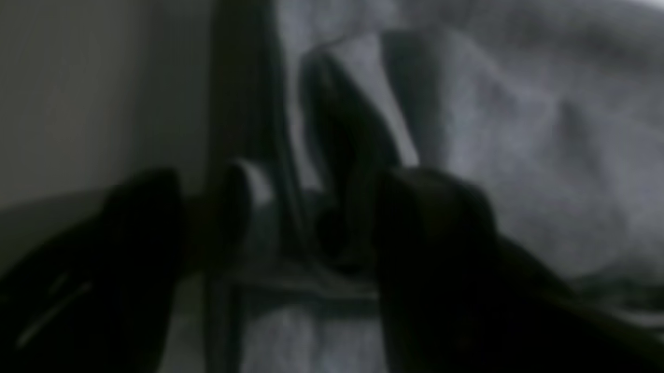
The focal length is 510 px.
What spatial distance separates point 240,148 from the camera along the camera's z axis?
0.12m

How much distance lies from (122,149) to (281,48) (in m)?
0.04

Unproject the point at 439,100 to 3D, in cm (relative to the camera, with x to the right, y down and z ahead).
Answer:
(2.7, -2.2, 13.6)

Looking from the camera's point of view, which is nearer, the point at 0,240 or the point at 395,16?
the point at 0,240

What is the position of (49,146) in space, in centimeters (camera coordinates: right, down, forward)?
(-6.2, -0.9, 10.8)

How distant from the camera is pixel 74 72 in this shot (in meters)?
0.11

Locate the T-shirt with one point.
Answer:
[572,167]

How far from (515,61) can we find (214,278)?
0.11 m

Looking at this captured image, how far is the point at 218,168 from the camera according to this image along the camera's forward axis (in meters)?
0.12

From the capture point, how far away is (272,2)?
126 millimetres

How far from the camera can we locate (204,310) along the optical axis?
0.377 feet

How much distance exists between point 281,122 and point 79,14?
0.05 meters

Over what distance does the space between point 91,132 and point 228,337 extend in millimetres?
57

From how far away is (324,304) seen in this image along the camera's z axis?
0.12 meters

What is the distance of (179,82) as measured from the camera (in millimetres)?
122

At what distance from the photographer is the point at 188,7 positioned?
4.92 inches
